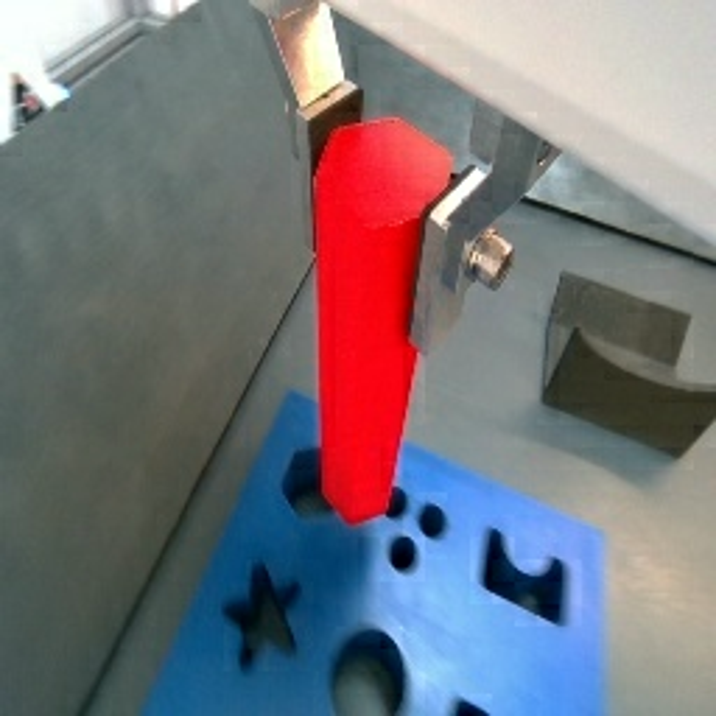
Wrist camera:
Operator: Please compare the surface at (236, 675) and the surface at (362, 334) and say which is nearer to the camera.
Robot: The surface at (362, 334) is closer.
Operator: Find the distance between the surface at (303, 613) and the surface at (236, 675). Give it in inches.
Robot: About 1.7 in.
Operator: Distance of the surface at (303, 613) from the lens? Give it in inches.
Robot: 9.8 in or so.
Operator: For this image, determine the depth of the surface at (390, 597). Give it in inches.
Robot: Close to 10.1 in.
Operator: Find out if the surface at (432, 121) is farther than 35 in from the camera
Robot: Nope
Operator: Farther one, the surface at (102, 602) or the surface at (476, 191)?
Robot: The farther one is the surface at (102, 602).
